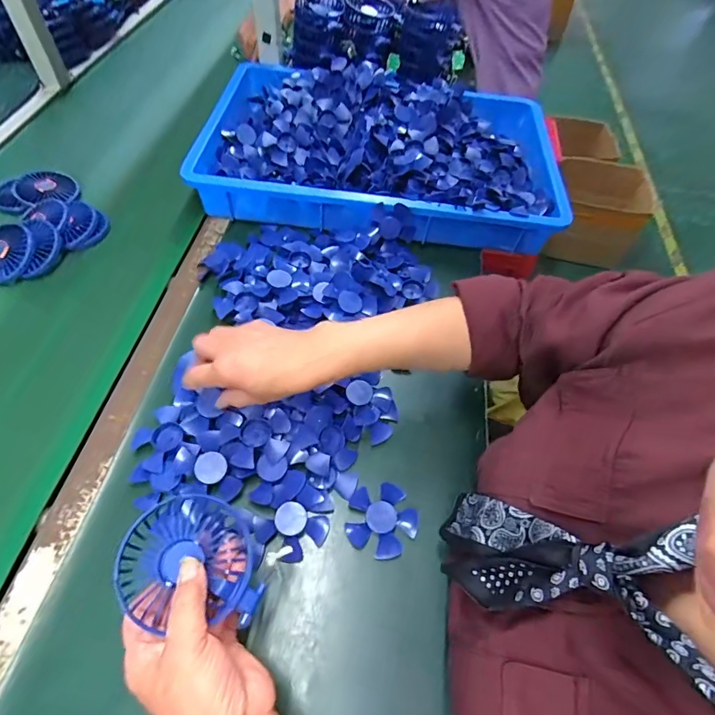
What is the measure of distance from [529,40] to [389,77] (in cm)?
68.2

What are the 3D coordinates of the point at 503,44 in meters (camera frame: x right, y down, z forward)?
(0.405, -0.866, 1.216)

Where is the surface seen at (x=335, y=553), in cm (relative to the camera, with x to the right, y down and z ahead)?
(-2.2, 19.2, 43.1)

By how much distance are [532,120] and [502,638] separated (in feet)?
2.870

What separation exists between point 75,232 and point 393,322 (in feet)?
1.705

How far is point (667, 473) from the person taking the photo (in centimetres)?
24.3

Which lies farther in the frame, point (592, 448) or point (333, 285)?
point (333, 285)

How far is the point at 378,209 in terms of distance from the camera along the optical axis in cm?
64.3

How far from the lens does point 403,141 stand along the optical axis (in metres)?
0.704

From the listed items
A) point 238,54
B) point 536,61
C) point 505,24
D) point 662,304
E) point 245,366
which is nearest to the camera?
point 662,304

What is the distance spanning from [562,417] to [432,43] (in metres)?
0.811

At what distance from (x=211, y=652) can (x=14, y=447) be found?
73.1 cm

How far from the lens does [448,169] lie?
2.337ft

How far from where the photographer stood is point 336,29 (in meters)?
0.810

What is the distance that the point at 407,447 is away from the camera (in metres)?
0.506

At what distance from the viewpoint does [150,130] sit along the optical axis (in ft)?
3.337

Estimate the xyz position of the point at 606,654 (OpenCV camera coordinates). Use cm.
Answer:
(12.8, 15.2, 22.6)

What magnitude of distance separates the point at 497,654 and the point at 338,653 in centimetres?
17.7

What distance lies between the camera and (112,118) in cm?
94.9

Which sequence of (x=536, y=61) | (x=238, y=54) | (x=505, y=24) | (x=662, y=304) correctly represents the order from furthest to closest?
(x=536, y=61) > (x=505, y=24) > (x=238, y=54) > (x=662, y=304)

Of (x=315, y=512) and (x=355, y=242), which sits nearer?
(x=315, y=512)

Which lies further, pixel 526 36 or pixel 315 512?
pixel 526 36

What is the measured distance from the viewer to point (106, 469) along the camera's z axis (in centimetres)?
46.3
